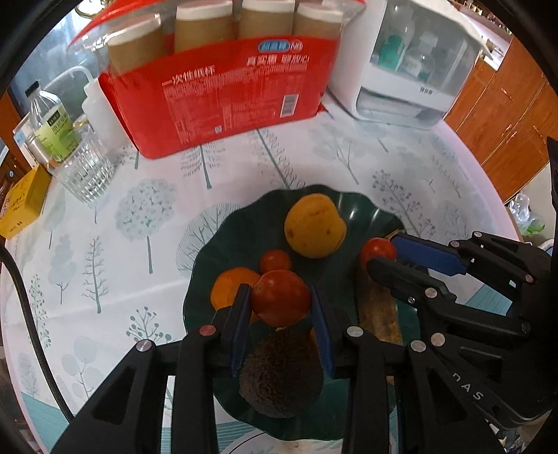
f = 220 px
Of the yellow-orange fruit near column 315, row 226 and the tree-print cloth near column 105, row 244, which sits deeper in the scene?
the tree-print cloth
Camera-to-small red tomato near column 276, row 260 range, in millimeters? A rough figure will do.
178 mm
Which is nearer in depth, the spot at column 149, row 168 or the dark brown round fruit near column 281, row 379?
the dark brown round fruit near column 281, row 379
